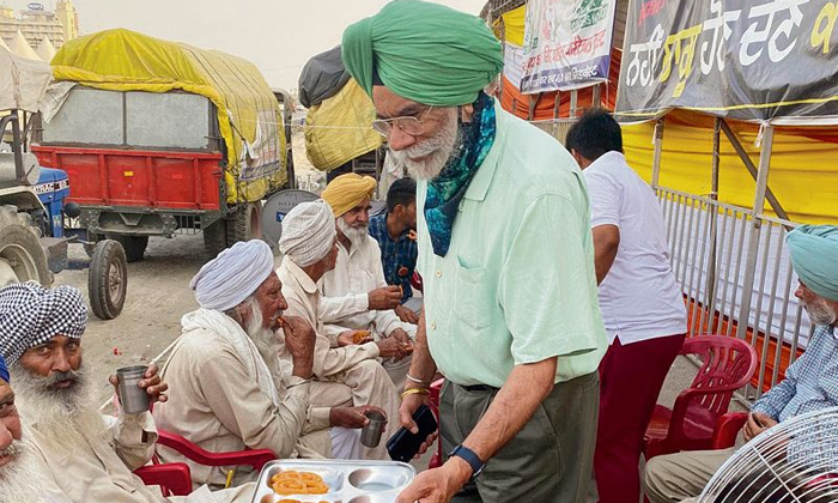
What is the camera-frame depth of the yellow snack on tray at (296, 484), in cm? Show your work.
Edge pixels: (269, 485), (328, 485)
Physical span parallel to the image plane ≈ 16.8 cm
Apparent span = 328 − 269 = 59 px
Focal length ≈ 680 px
Distance from the camera = focal length × physical span ÷ apparent span = 680 × 16.8 ÷ 59 = 193.6 cm
